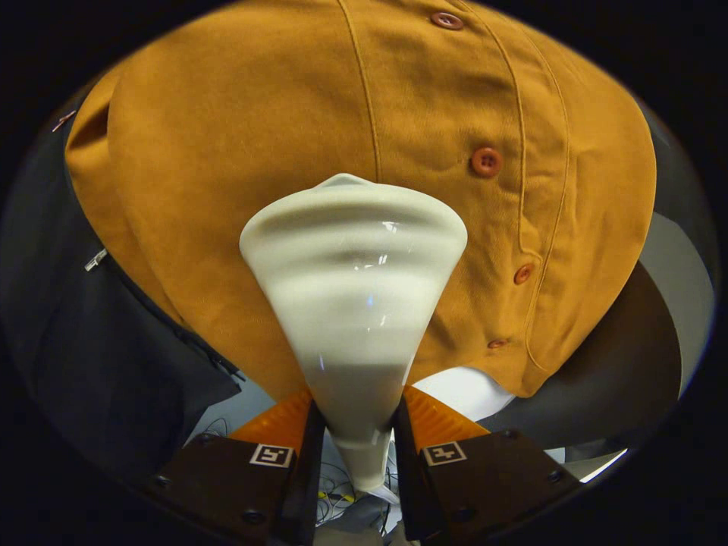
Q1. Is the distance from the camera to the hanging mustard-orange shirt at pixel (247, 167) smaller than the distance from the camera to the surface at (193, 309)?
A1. yep

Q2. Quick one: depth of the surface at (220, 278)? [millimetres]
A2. 123

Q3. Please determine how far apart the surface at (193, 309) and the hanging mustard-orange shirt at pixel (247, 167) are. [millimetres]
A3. 104

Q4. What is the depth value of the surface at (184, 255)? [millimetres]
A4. 113

